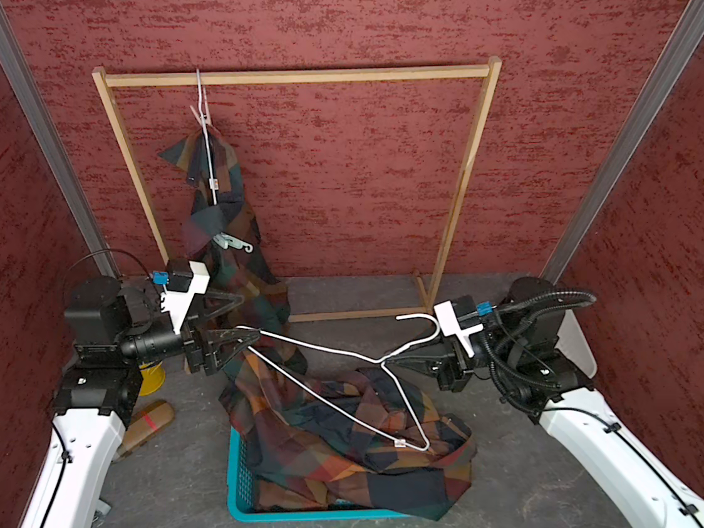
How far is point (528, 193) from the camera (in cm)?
105.2
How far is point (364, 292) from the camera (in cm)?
121.9
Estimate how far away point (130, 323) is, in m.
0.572
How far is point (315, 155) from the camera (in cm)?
97.7
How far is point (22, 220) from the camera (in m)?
0.884
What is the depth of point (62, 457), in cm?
45.9
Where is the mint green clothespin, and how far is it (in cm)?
(224, 240), 70.1 cm
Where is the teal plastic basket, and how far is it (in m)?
(242, 486), 0.809 m
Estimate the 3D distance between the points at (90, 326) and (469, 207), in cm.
89.3
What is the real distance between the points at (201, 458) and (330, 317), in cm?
44.3
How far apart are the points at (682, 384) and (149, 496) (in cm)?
100.9
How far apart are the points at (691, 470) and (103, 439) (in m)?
0.956
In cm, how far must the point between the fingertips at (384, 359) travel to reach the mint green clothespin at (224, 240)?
30.5
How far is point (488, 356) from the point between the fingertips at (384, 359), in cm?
13.6
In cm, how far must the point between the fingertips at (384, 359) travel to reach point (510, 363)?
15.9
